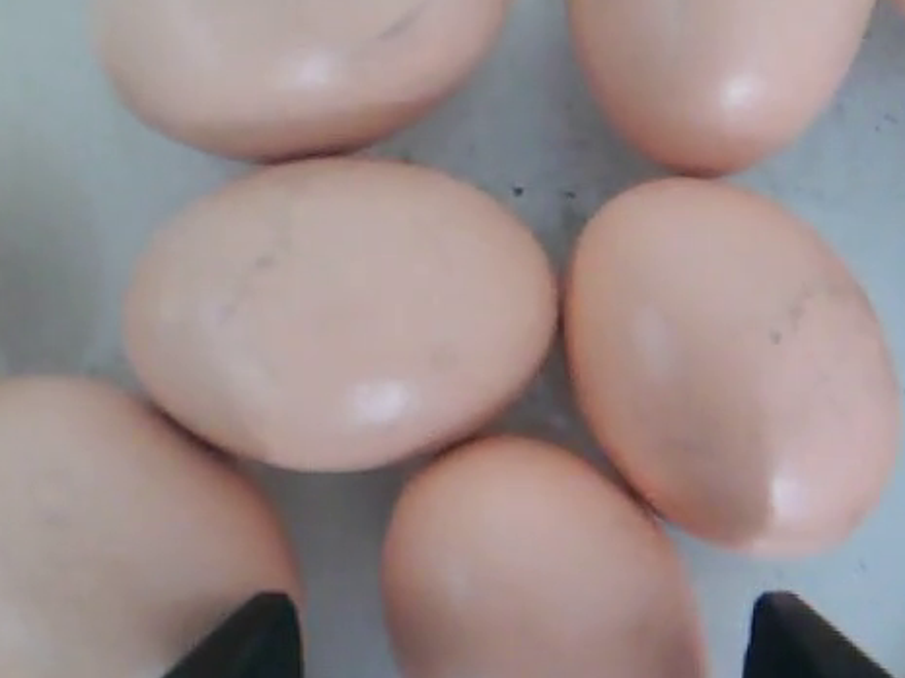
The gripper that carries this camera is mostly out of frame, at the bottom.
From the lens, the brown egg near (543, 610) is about 4.9 in away.
